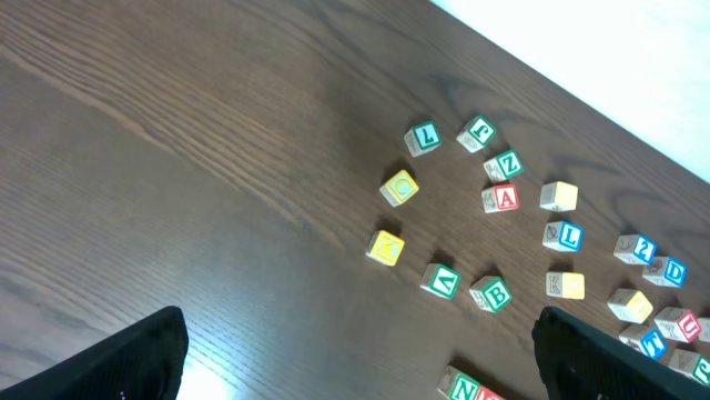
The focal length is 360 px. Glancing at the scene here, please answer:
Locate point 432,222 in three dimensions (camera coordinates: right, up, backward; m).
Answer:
(0.091, -0.027, -0.445)

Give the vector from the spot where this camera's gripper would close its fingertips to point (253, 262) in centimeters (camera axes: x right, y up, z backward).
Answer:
(-11.5, -3.5, -30.4)

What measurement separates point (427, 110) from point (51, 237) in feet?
1.46

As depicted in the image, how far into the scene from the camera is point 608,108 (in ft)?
1.66

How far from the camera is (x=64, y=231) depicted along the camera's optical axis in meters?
0.37

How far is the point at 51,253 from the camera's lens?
36.5 cm

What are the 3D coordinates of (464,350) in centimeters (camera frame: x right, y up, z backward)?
(12.7, -17.9, -42.9)

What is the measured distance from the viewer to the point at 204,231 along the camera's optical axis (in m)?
0.40

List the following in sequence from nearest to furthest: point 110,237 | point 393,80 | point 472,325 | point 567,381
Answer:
1. point 567,381
2. point 110,237
3. point 472,325
4. point 393,80

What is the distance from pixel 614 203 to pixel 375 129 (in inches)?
13.85

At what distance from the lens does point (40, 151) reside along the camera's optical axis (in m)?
0.38

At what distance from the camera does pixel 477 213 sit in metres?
0.46

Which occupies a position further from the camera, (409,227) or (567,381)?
(409,227)

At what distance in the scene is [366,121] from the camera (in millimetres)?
449

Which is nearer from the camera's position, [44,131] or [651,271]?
[44,131]

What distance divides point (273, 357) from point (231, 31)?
1.252 ft

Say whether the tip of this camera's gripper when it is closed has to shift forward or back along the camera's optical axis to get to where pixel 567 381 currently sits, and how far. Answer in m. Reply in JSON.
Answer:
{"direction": "back", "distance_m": 0.017}

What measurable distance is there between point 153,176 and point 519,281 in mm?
453

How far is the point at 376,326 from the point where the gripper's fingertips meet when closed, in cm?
33.8

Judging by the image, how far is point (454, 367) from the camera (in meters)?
0.42

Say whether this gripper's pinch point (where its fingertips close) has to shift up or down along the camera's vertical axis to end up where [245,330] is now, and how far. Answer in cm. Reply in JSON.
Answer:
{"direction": "down", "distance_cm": 10.6}

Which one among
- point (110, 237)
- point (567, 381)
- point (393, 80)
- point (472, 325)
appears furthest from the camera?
point (393, 80)

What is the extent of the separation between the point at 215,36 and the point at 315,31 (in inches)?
4.75

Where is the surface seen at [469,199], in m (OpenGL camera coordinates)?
(0.142, 0.002, -0.459)

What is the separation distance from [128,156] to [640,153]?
26.64 inches

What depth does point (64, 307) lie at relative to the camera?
36.0cm

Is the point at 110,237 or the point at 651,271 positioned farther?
the point at 651,271
